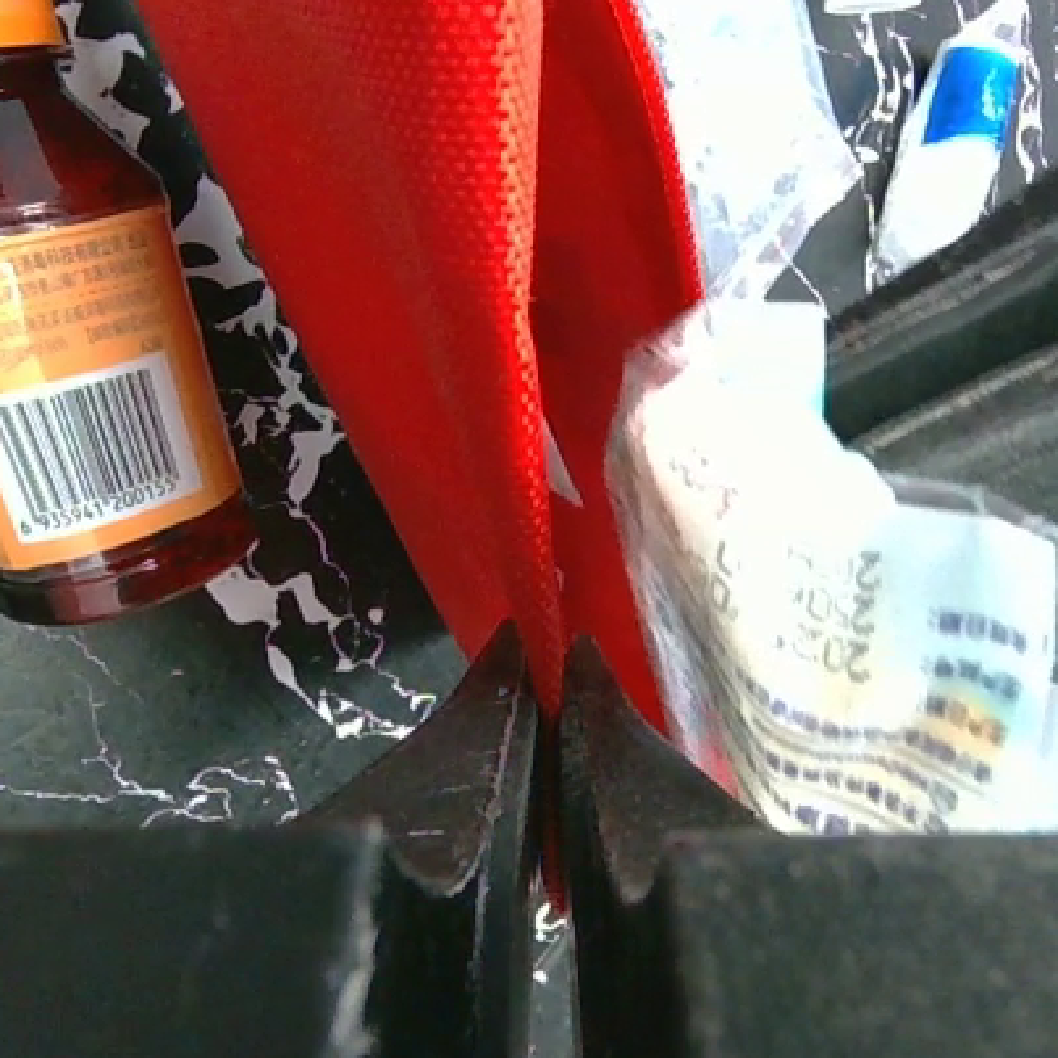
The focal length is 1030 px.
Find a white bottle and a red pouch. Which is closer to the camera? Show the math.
White bottle: at (956, 129), depth ≈ 36.7 cm
Red pouch: at (413, 69), depth ≈ 9.4 cm
Compare the depths: 9.4 < 36.7
Closer to the camera: red pouch
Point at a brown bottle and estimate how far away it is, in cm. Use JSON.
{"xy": [11, 232], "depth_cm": 14.0}
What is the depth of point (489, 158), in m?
0.095
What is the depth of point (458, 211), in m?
0.099
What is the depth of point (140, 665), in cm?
20.9
